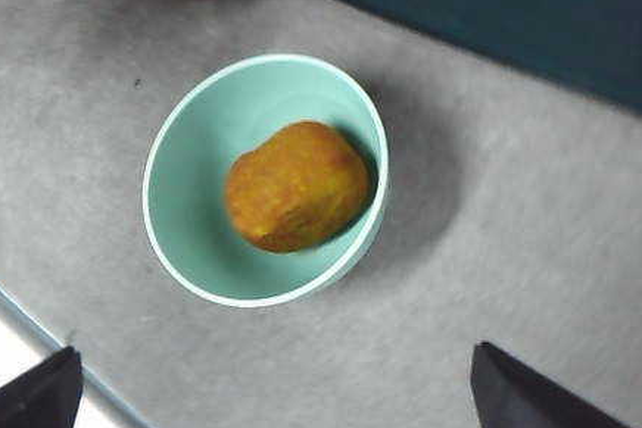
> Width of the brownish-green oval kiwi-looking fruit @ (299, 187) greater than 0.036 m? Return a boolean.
True
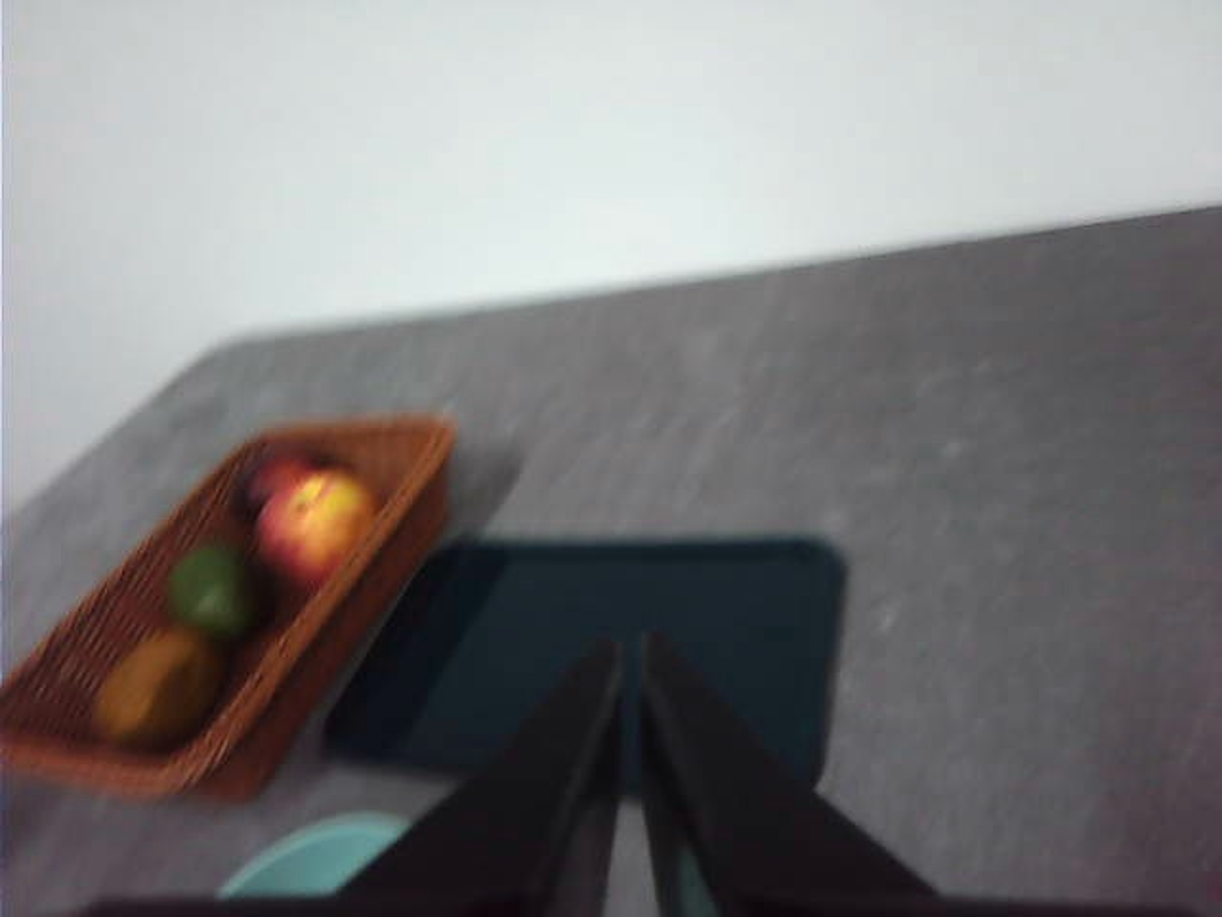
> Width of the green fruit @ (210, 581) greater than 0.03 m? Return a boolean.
True
